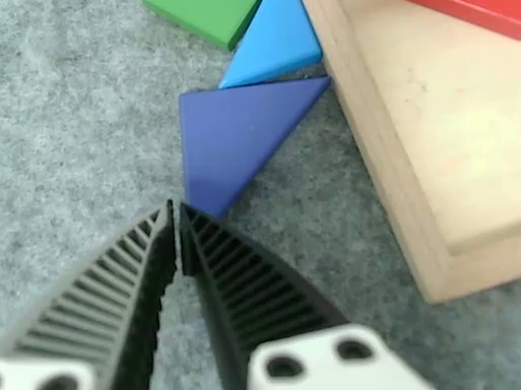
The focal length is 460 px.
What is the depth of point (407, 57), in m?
0.143
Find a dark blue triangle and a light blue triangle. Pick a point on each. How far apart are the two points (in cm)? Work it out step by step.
Dark blue triangle: pixel (235, 128), depth ≈ 13.9 cm
Light blue triangle: pixel (280, 44), depth ≈ 14.3 cm
Gap across the image ≈ 3.0 cm
Depth gap = 14.3 − 13.9 = 0.4 cm
Distance = √(gap across the image² + depth gap²) = √(3.0² + 0.4²) = 3.0 cm
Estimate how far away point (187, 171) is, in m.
0.137
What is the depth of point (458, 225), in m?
0.130
